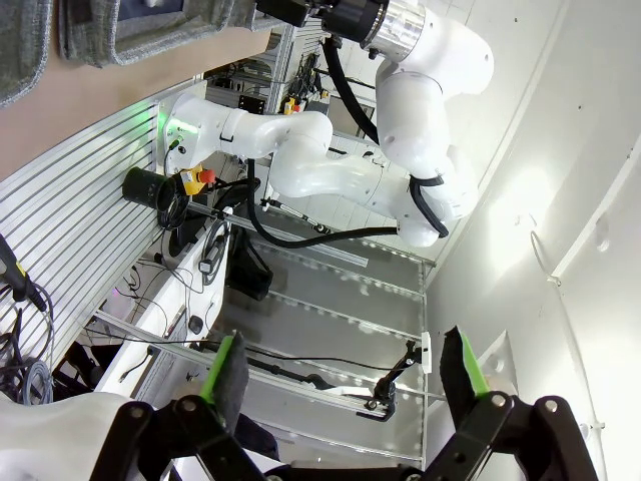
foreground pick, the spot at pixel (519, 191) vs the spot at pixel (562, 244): the spot at pixel (562, 244)
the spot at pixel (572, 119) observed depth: 2.1 m
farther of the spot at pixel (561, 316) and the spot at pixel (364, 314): the spot at pixel (364, 314)
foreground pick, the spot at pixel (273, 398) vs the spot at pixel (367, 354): the spot at pixel (273, 398)
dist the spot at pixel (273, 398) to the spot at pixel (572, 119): 3.1 m
